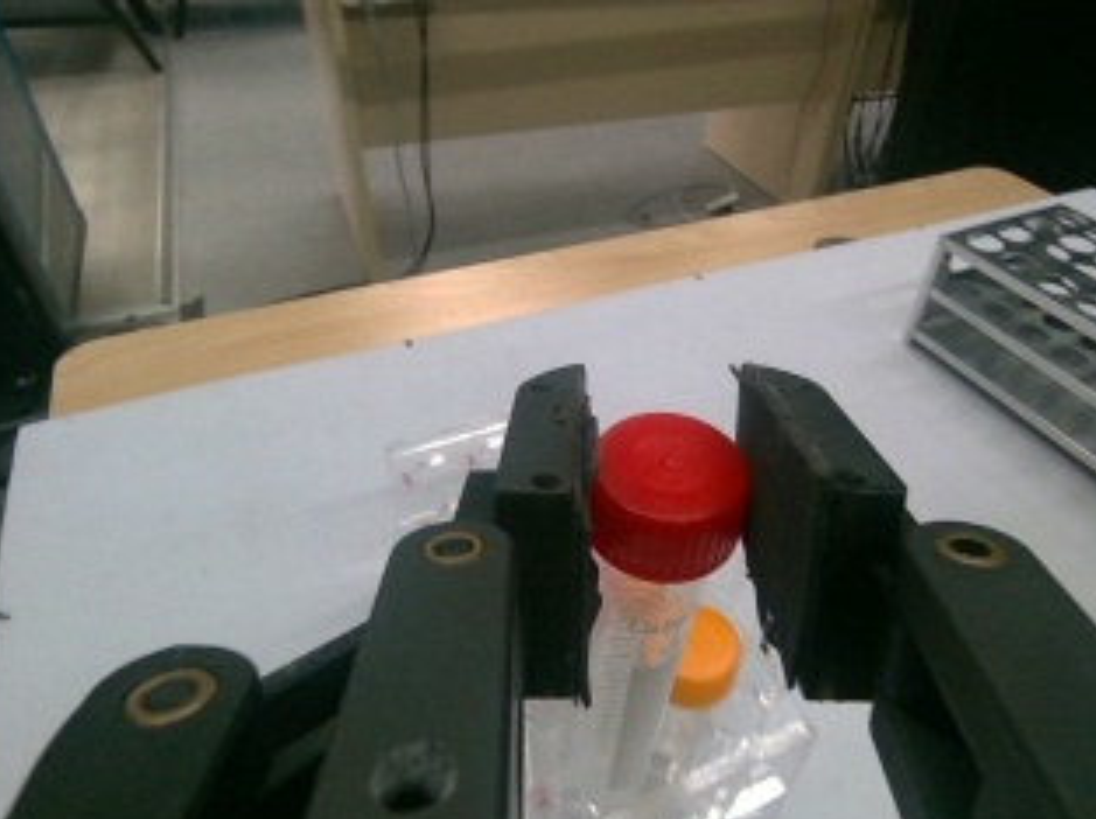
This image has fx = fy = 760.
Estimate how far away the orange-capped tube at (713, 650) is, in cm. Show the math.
True size ≈ 2.0 cm
Endpoints: (694, 708), (724, 618)
Apparent size = √((724 − 694)² + (708 − 618)²) = 95 px
Depth = focal length × true size ÷ apparent size = 760 × 2.0 ÷ 95 = 16.0 cm
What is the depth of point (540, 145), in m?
2.35
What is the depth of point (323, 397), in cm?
40.9
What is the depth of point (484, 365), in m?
0.43
